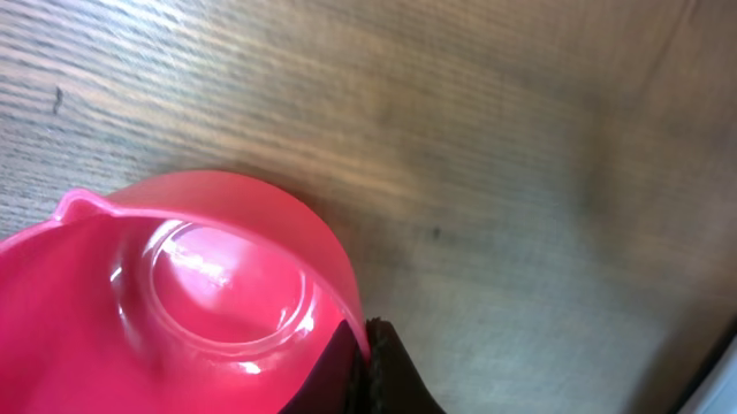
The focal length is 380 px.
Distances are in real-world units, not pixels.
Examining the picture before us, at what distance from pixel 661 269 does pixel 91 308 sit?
192mm

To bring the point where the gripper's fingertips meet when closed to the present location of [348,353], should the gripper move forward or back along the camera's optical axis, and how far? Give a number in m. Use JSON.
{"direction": "back", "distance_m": 0.021}

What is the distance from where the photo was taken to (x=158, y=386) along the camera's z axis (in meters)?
0.116

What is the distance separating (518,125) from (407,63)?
40mm

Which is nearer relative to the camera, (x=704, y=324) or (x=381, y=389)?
(x=381, y=389)

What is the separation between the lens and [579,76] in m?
0.112

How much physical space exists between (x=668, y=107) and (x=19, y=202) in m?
0.200

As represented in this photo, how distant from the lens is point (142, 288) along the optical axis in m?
0.113

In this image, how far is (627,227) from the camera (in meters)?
0.131

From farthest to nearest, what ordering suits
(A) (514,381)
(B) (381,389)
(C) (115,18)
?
1. (A) (514,381)
2. (C) (115,18)
3. (B) (381,389)

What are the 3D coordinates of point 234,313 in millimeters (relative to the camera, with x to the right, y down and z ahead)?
(-43, 33, 117)

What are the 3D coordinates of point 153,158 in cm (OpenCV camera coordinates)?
(-6.2, -1.4, 10.7)

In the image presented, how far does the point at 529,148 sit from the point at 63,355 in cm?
14.8

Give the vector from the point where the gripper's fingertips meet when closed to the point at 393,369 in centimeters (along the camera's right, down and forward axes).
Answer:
(0.5, -0.4, -2.8)

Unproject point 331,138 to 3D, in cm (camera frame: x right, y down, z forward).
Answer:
(-1.1, -2.1, 11.0)

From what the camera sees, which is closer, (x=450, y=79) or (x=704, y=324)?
(x=450, y=79)

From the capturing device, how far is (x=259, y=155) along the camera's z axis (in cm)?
11.0

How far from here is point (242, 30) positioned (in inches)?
3.90

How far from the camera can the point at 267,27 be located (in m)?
0.099

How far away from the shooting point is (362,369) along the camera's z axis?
0.076 metres

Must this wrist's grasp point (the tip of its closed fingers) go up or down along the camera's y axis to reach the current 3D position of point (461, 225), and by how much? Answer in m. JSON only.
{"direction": "up", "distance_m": 0.028}

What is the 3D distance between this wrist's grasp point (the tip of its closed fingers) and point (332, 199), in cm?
4.3

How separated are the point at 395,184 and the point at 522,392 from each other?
0.104m

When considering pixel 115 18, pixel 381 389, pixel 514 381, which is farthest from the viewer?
pixel 514 381

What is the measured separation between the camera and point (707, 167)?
12.6cm

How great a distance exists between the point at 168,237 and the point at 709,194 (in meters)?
0.180

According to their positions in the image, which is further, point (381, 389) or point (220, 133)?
point (220, 133)
